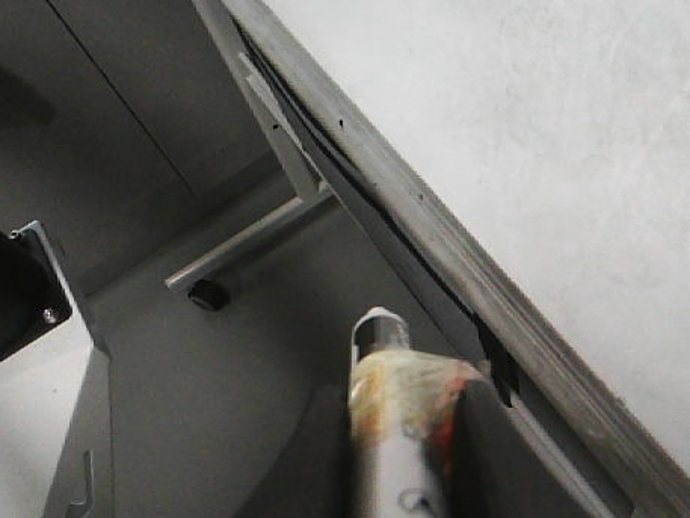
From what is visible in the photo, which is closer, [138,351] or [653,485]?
[653,485]

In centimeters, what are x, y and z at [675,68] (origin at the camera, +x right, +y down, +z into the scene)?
(10.4, -6.0, 22.6)

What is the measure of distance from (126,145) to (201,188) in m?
0.183

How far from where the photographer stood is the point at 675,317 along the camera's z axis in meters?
0.234

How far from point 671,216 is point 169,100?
3.527 ft

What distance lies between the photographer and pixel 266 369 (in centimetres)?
133.9

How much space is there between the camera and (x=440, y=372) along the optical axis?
0.371 ft

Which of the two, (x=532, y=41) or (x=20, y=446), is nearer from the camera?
(x=532, y=41)

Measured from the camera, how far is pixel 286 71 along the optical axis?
387 millimetres

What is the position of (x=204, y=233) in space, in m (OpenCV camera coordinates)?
(-0.275, -0.051, 1.473)

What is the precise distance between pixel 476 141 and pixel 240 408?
1099 mm

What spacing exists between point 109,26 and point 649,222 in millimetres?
976

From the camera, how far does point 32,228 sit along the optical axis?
0.489 m

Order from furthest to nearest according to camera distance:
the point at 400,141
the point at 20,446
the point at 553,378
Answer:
the point at 20,446, the point at 400,141, the point at 553,378

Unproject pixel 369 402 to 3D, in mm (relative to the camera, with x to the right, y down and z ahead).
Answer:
(3, 20, 104)

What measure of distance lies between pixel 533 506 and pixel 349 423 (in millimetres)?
30

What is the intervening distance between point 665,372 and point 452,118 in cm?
13.0

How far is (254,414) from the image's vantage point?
1.306m

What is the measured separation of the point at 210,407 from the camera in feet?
4.411

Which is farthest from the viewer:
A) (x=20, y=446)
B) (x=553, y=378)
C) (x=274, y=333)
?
(x=274, y=333)

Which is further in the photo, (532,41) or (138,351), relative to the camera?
(138,351)

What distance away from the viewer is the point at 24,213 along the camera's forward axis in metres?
1.274

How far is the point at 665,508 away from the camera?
0.776ft
